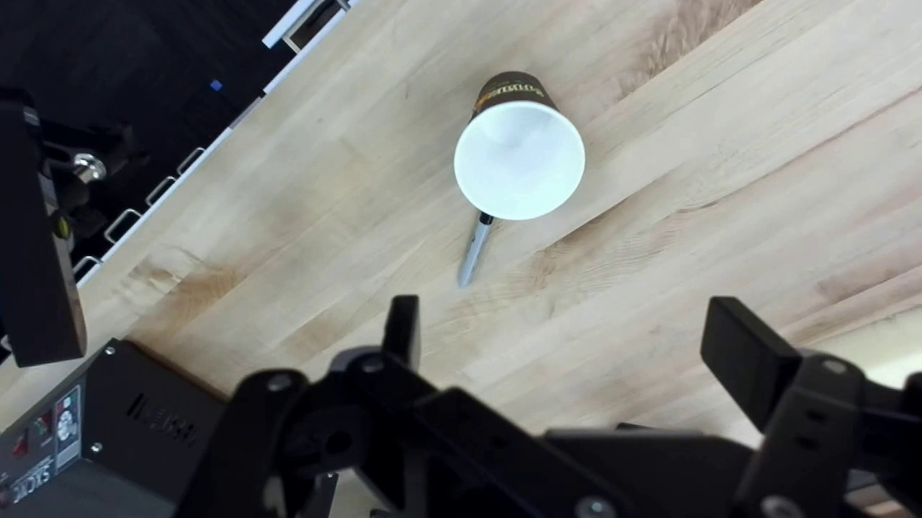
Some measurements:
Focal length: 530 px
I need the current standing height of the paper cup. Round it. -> 4 in
